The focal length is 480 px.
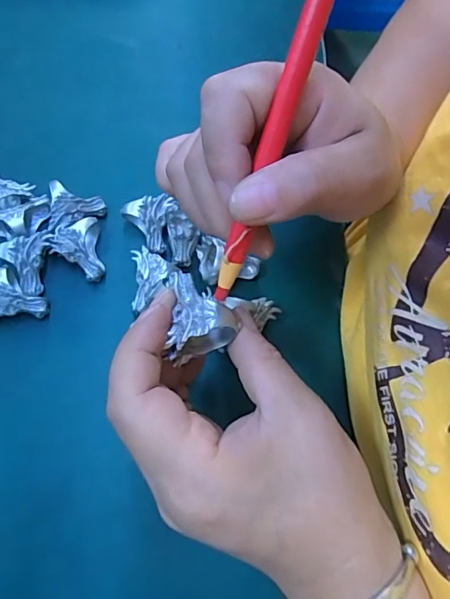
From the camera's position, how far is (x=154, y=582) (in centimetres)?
25.6

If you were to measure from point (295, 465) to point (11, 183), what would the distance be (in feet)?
0.778

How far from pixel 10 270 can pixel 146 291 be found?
0.082 metres

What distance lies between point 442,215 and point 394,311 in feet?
0.148

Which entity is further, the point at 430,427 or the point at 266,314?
the point at 266,314

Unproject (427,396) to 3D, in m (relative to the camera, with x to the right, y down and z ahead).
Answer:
(0.077, 0.036, 0.199)

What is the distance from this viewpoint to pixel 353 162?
0.172m

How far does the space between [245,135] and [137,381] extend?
0.093 meters

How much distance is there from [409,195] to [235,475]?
135mm

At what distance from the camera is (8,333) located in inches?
11.11

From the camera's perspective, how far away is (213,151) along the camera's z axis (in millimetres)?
162

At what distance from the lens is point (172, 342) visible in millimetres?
197

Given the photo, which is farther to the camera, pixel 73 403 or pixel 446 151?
pixel 73 403

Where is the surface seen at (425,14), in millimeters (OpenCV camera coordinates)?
(112, -162, 264)

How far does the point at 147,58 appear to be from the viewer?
0.352 m

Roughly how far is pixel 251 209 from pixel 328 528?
0.357 feet

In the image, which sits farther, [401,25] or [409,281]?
[401,25]

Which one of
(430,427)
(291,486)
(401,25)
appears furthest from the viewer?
(401,25)

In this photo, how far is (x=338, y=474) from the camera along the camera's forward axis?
0.578ft

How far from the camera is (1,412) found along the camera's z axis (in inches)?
10.68

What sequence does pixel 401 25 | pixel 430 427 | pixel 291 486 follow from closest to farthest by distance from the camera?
pixel 291 486 → pixel 430 427 → pixel 401 25

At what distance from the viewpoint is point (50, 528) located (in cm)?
25.7

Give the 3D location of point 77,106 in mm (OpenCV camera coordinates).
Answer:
(-111, -146, 335)
